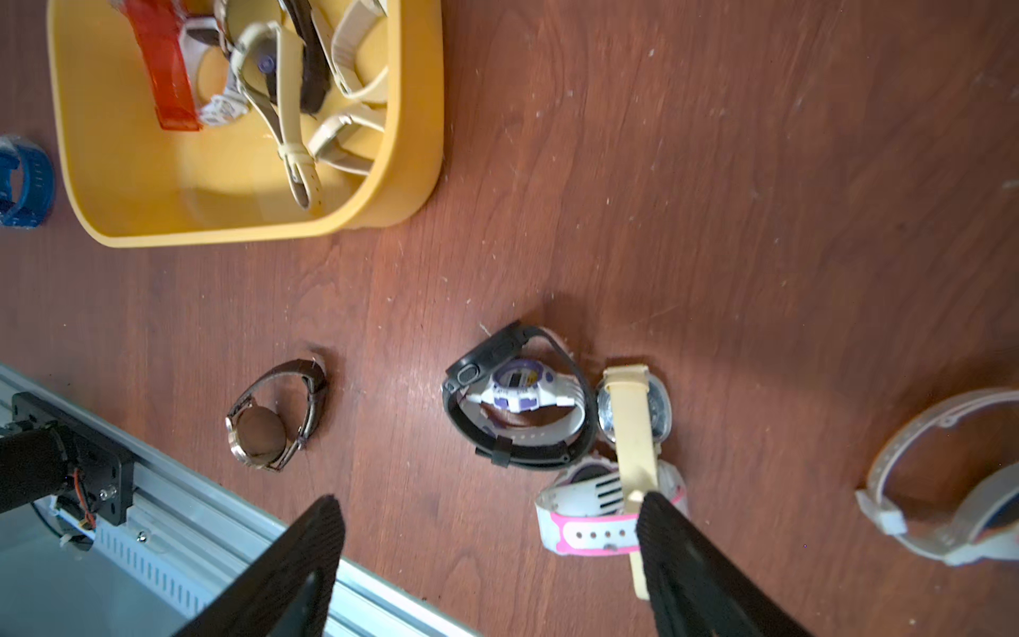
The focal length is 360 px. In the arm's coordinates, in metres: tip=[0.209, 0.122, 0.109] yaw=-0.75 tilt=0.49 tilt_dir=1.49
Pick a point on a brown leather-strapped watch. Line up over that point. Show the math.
Brown leather-strapped watch: at (256, 432)
Where the gripper would land: (556, 400)
Gap right in the image ~ -0.195 m
Gap up in the image ~ -0.036 m
Image right, in the arm's axes = (cos(yaw), sin(yaw)) = (cos(-0.75), sin(-0.75)) = (0.732, -0.682)
Image up, in the arm's axes = (-sin(yaw), cos(yaw)) = (0.682, 0.732)
Move = gap right * image right + gap up * image up = -0.195 * (0.732, -0.682) + (-0.036) * (0.682, 0.732) = (-0.167, 0.107) m
Target = tip + move = (0.209, 0.122) + (-0.167, 0.107) = (0.042, 0.229) m
Length of the move = sqrt((-0.167)**2 + 0.107**2) = 0.198 m
Lined up already (within 0.02 m)? 0.198 >= 0.02, so no
